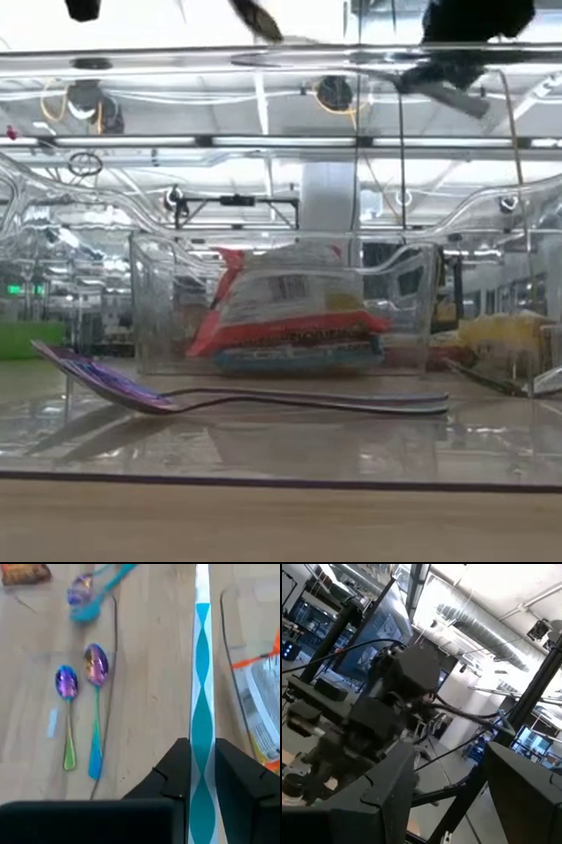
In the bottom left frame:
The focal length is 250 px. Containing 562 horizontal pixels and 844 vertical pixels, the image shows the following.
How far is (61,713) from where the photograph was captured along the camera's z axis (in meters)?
0.35

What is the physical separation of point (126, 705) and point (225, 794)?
10.37 inches

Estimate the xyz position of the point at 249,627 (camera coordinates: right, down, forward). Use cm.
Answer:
(16.5, -11.6, 36.1)

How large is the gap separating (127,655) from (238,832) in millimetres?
323

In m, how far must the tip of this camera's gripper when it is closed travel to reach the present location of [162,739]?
0.21

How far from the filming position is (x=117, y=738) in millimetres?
324

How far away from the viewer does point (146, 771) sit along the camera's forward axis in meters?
0.30

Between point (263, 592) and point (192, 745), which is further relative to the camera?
point (263, 592)

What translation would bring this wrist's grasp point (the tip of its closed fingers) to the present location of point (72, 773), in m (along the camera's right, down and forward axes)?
(-0.106, 0.065, 0.210)

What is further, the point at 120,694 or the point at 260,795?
the point at 120,694

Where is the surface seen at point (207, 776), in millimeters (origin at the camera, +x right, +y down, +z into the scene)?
(25, 28, 92)

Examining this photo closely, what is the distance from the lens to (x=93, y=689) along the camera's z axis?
0.36 meters

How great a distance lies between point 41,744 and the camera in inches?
13.26

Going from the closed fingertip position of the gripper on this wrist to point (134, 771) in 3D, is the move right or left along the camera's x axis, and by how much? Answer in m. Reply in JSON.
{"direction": "left", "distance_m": 0.031}

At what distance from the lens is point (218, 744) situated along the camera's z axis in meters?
0.10

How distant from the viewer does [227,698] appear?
1.055 feet

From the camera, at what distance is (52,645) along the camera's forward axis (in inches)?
15.63

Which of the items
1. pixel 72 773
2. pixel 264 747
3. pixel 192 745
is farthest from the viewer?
pixel 72 773

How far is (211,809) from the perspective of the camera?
3.48 inches

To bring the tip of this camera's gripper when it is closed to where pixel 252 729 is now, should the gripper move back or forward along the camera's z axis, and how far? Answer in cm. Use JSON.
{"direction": "forward", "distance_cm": 15.2}

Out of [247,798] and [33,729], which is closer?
[247,798]

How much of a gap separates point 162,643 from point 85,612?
0.13m

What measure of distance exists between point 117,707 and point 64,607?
200 mm

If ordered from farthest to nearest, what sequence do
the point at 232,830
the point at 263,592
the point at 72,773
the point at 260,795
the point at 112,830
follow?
the point at 263,592, the point at 72,773, the point at 232,830, the point at 260,795, the point at 112,830

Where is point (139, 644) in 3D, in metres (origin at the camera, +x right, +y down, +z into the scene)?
(0.001, -0.088, 0.376)

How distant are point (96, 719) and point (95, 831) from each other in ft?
1.00

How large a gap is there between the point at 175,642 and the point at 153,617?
0.186ft
